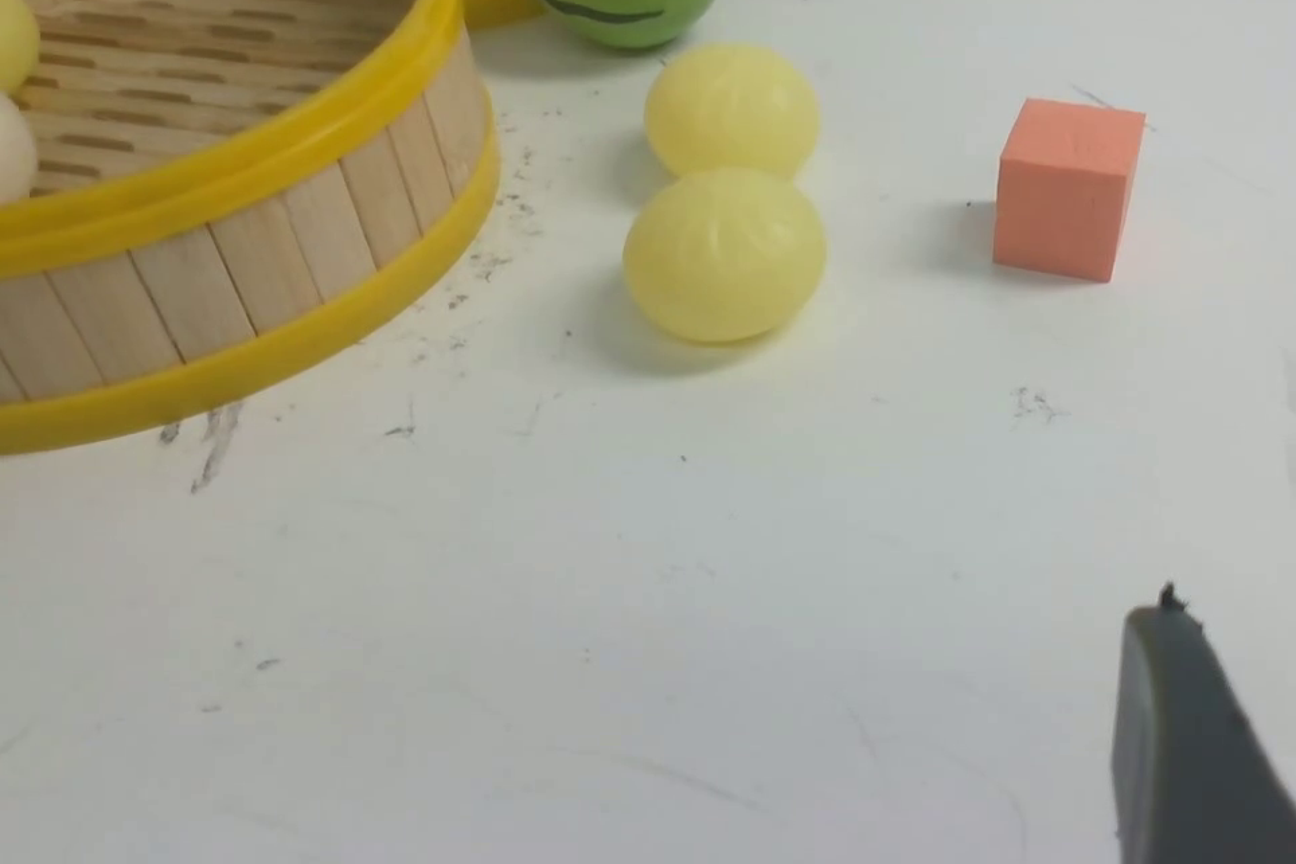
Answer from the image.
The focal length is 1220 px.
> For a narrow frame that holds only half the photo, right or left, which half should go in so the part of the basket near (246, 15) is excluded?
right
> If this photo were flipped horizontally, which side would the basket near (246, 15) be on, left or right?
right
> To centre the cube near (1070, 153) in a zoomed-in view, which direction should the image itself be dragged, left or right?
left
